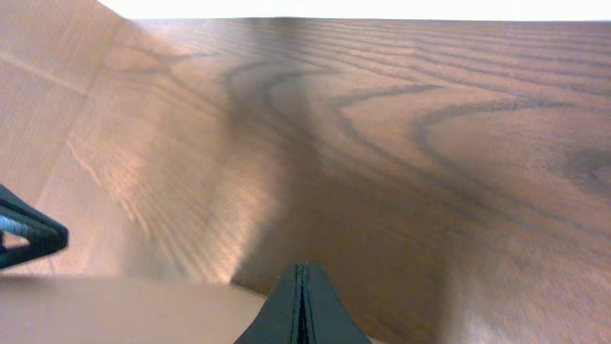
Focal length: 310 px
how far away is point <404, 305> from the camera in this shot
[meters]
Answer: Looks like 0.232 meters.
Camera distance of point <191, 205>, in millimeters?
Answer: The camera is 409 millimeters from point <191, 205>.
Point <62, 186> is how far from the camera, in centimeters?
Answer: Somewhere near 69.0 centimeters.
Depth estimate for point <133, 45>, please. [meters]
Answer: I'd say 0.679 meters.
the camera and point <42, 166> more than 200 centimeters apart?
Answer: no
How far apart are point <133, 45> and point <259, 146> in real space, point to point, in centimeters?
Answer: I'd say 51.4 centimeters.
